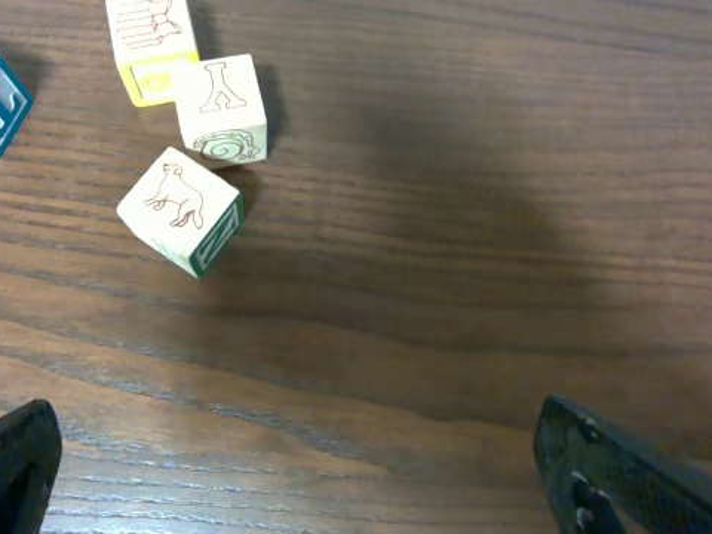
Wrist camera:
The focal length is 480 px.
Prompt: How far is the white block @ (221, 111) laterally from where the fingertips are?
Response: left by 2.4 cm

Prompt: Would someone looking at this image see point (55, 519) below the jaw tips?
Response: yes

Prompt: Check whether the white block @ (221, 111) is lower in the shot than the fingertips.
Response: no

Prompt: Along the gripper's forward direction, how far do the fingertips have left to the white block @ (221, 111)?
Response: roughly 10.2 cm

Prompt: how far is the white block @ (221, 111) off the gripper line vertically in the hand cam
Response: up by 5.0 cm

